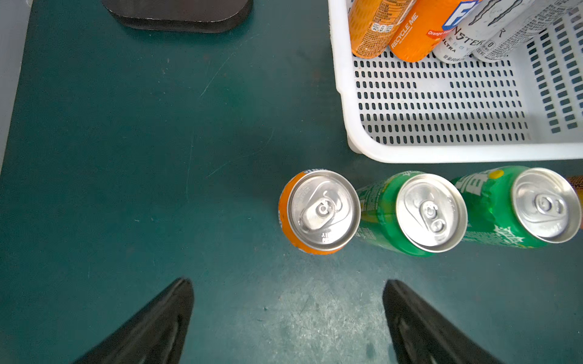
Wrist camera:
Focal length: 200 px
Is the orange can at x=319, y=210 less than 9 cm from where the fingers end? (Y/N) Y
